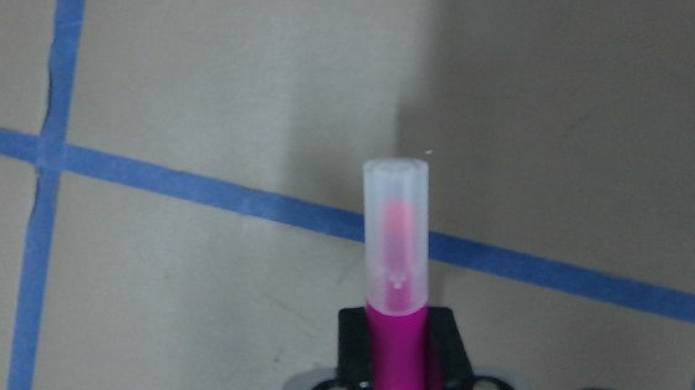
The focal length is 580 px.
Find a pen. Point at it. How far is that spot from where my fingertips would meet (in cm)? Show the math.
Where the fingertips would meet: pixel (395, 344), depth ≈ 16.0 cm
Pen: pixel (394, 181), depth ≈ 14.4 cm
Forward = object depth - fingertip depth = 14.4 - 16.0 = -1.6 cm
Right of the fingertips ≈ -0.1 cm
Down from the fingertips ≈ -4.6 cm
Distance = √(forward² + right² + down²) = √((-1.6)² + (-0.1)² + (-4.6)²) = 4.9 cm
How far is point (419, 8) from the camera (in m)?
0.186
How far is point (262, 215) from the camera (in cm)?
20.2
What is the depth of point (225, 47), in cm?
19.3
